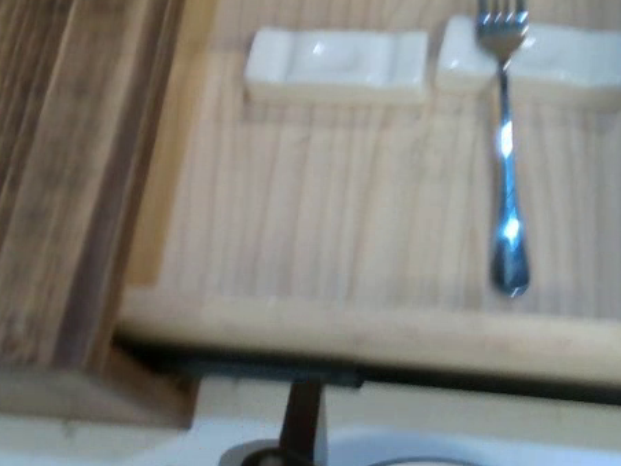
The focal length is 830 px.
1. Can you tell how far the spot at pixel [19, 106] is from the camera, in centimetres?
39.1 centimetres
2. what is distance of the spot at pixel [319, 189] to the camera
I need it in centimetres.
47.2 centimetres
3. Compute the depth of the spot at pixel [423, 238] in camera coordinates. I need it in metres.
0.448 metres
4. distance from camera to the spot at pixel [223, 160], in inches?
19.3 inches
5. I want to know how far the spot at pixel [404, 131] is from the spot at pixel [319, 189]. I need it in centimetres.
6.0 centimetres
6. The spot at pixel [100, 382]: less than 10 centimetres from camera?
no
